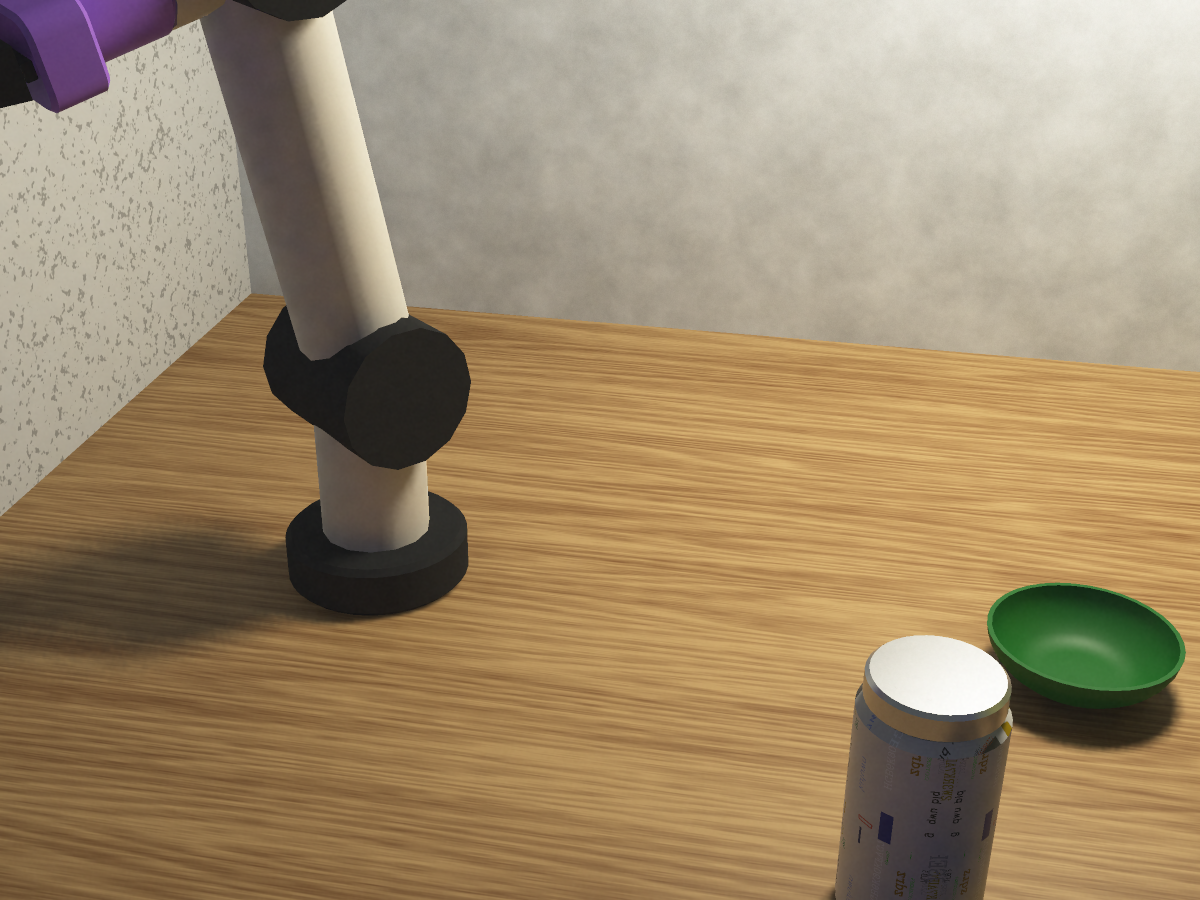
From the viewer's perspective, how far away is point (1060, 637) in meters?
0.94

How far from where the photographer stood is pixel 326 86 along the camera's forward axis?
81.9 centimetres

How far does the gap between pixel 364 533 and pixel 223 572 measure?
0.12 metres

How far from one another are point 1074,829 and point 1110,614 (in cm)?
19.0

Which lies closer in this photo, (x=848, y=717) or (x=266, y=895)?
(x=266, y=895)

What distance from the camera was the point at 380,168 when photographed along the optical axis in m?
1.39

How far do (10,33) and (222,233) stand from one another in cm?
71.3

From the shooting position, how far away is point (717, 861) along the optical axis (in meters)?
0.77

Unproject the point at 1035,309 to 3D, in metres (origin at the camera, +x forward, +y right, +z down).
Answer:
(1.328, 0.388, -0.125)

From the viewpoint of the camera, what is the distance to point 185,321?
133.8 centimetres

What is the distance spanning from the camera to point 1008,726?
26.40 inches

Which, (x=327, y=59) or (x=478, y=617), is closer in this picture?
(x=327, y=59)

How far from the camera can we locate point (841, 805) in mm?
805

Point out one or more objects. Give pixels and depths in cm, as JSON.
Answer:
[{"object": "jar", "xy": [924, 772], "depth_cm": 65.7}]

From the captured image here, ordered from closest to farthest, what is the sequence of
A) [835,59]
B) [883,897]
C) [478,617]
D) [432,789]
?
[883,897] → [432,789] → [478,617] → [835,59]

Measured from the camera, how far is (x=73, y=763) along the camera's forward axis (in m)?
0.83

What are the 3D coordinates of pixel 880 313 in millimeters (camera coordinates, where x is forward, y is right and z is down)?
(1357, 256, -124)

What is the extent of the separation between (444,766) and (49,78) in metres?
0.41
